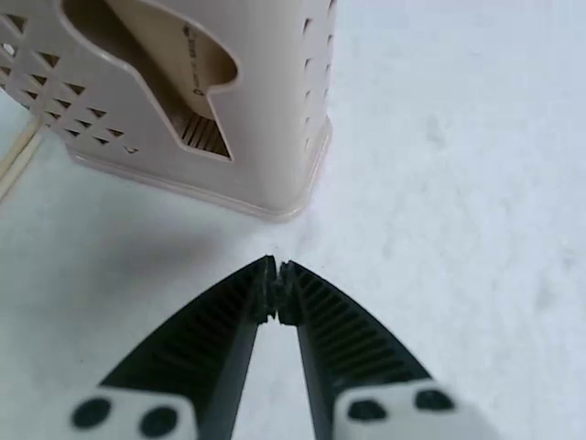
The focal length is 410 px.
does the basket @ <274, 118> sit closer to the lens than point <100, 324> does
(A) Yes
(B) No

(A)

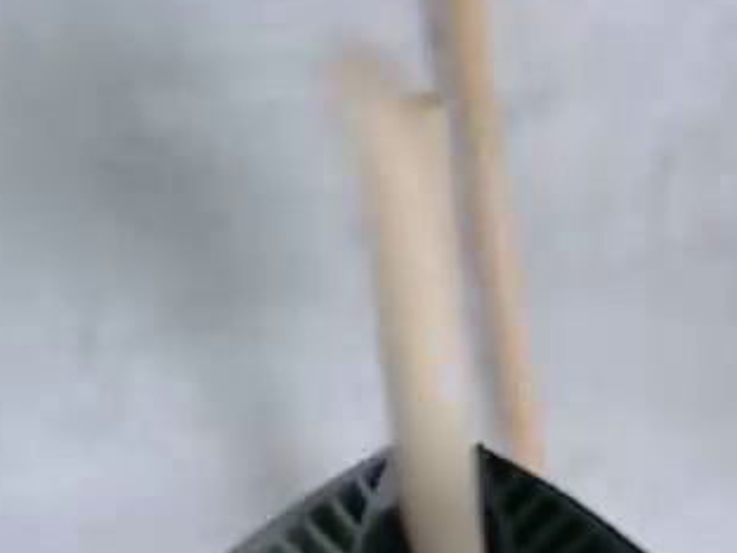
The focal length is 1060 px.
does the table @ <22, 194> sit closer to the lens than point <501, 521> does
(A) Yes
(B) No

(B)

